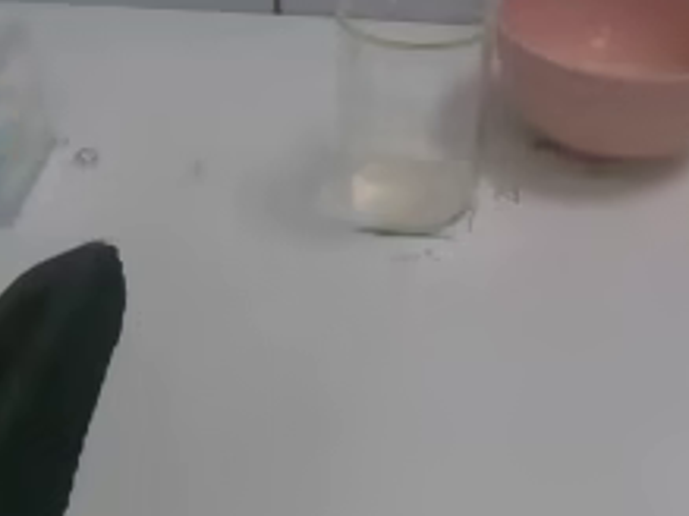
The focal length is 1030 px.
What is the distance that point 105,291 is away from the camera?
115mm

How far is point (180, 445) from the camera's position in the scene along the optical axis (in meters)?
0.413

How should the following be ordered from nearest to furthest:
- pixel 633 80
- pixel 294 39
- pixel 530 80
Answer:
1. pixel 633 80
2. pixel 530 80
3. pixel 294 39

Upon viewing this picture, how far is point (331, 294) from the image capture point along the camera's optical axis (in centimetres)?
48.7

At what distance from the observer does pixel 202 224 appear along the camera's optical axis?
0.532m

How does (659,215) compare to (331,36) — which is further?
(331,36)

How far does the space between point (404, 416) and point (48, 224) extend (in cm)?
22.2

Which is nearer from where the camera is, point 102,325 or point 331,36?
point 102,325

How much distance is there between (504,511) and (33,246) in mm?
273

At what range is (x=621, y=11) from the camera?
0.619 meters

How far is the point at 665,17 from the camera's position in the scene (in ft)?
1.999

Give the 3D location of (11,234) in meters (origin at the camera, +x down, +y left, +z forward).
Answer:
(-0.011, 0.166, 0.526)

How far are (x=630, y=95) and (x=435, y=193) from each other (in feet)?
0.354

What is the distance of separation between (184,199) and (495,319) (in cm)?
18.2

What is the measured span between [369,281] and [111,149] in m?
0.184

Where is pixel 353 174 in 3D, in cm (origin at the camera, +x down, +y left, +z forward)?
(-4.2, -0.6, 53.2)

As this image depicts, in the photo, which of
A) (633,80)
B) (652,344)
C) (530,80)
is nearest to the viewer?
(652,344)

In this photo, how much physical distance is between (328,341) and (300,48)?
28.3cm

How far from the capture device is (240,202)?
0.547 meters

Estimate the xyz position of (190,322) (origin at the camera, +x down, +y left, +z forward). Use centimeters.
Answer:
(3.0, 6.9, 47.2)

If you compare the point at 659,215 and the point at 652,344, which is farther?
the point at 659,215

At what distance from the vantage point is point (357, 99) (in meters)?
0.496

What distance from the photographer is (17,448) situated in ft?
0.303
